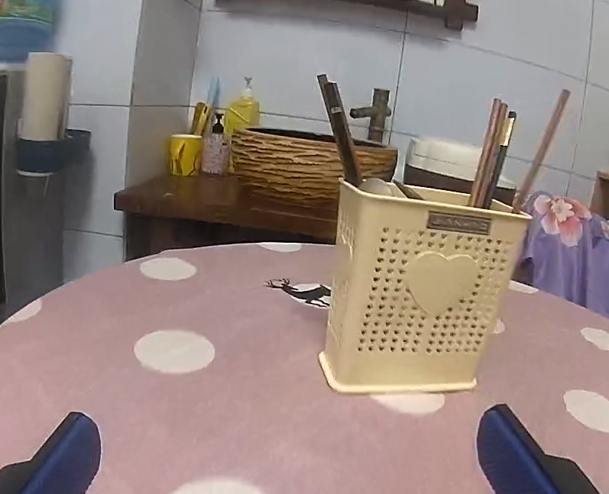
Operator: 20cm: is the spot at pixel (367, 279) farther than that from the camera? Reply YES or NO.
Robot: YES
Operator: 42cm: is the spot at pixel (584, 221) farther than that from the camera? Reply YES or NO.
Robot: YES
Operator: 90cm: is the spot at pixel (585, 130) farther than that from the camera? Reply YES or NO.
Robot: YES
